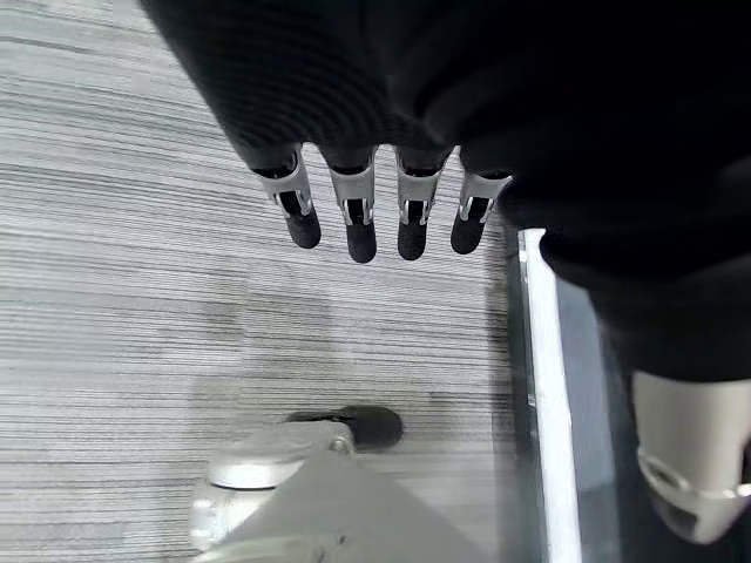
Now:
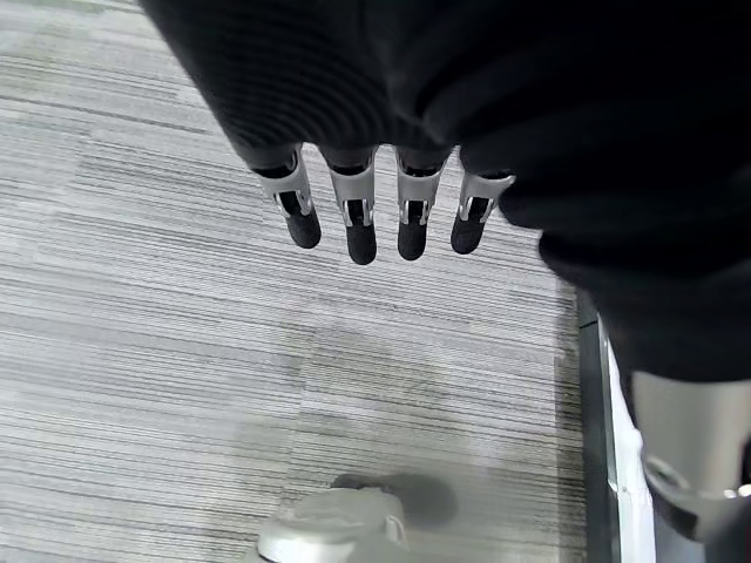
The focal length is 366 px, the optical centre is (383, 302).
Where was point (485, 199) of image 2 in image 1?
on the gripper
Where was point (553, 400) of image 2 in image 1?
[483, 327]
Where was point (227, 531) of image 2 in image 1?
[180, 479]
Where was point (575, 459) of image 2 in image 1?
[504, 376]
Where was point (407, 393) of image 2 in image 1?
[349, 331]
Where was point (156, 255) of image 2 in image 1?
[48, 199]
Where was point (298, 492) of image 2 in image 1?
[248, 433]
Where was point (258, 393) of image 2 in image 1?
[193, 344]
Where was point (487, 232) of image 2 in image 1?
hidden
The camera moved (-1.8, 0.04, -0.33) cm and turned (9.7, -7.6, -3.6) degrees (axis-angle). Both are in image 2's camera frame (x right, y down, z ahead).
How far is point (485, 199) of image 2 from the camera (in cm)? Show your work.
Match in image 1: it moves with the camera, so can't triangulate
Depth ≈ 17.0 cm
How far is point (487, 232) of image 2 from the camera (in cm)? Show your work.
Match in image 1: hidden, so can't triangulate
Depth ≈ 57.1 cm
